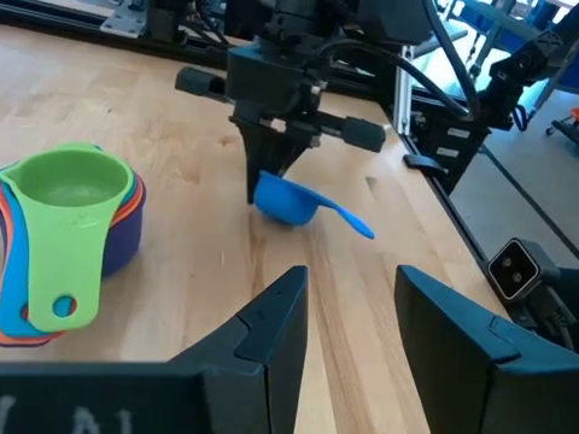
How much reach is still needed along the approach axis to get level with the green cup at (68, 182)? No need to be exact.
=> 158 mm
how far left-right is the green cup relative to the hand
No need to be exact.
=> Left: 177 mm
